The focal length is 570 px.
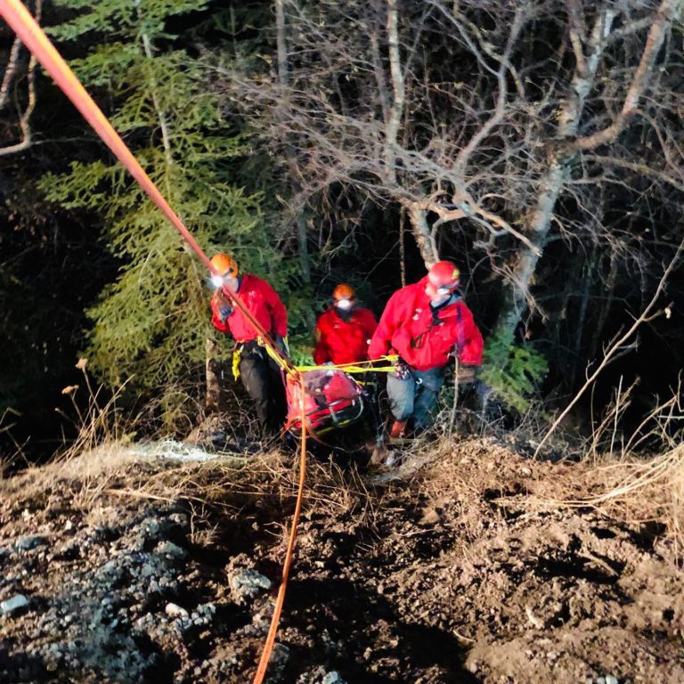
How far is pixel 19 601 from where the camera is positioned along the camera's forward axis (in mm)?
2936

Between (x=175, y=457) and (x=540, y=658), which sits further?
(x=175, y=457)

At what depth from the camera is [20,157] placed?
830cm

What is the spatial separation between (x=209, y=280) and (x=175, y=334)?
3.21 ft

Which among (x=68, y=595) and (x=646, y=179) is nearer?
(x=68, y=595)

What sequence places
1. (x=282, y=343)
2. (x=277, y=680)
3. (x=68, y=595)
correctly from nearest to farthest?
(x=277, y=680), (x=68, y=595), (x=282, y=343)

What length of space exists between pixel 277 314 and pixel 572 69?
538cm

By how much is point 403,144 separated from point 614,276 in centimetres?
526

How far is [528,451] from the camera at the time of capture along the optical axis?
18.6 feet

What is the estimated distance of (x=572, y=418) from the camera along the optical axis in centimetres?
998

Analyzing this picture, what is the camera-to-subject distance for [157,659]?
267cm

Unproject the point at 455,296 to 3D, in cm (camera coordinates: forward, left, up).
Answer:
(558, -110, 45)

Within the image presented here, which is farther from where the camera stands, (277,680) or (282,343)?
(282,343)

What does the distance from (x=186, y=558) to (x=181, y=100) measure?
16.7 feet

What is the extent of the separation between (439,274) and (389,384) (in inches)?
53.5

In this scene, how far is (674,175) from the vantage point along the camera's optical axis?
675 cm

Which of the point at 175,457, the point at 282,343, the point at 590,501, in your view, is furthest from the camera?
the point at 282,343

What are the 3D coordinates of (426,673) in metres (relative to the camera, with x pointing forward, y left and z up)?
(2.69, -0.39, -1.56)

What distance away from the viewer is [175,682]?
2543 mm

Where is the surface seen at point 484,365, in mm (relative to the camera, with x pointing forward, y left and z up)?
(7527, -1862, -309)

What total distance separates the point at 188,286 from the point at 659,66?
18.8 ft

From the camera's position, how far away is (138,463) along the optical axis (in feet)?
15.5

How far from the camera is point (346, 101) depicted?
7445mm
